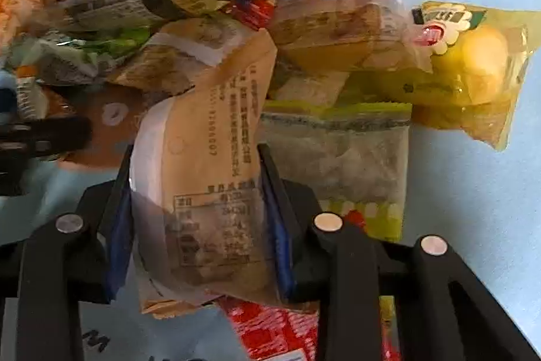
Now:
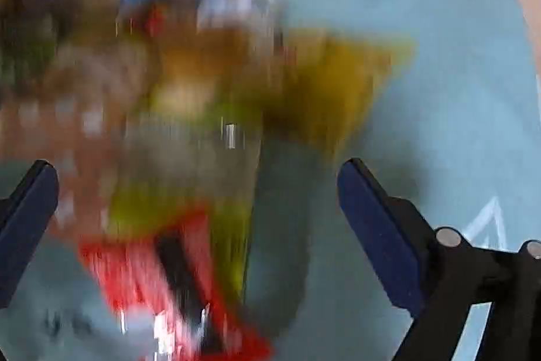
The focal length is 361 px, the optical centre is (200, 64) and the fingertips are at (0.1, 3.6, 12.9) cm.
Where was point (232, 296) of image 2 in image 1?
[385, 324]
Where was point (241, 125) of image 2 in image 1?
[383, 113]
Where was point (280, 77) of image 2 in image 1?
[427, 56]
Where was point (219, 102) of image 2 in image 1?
[352, 88]
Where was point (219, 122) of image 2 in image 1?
[357, 110]
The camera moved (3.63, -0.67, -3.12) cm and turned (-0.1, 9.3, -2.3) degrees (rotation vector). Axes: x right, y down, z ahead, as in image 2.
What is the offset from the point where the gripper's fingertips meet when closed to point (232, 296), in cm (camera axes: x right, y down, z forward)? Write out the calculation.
Match in image 1: (385, 324)
Lens distortion: too large to triangulate
Depth ~ 13.9 cm
Right of the camera ~ 1.4 cm
Down from the camera ~ 10.6 cm
Offset = (right, down, depth) - fingertips = (1.4, 10.6, 13.9) - (0.1, 3.6, 12.9) = (1.3, 7.0, 1.0) cm
Is that point where the fingertips would close? no
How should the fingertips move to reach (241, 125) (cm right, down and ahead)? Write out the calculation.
Match in image 1: (383, 113)
Lens distortion: too large to triangulate
Depth ~ 19.6 cm
Right of the camera = (x - centre x) * depth / focal length = (241 - 200) * 19.6 / 361 = 2.2 cm
Down from the camera = (y - centre y) * depth / focal length = (125 - 64) * 19.6 / 361 = 3.3 cm
Offset = (right, down, depth) - fingertips = (2.2, 3.3, 19.6) - (0.1, 3.6, 12.9) = (2.1, -0.3, 6.7) cm
Is that point where the fingertips would close? no
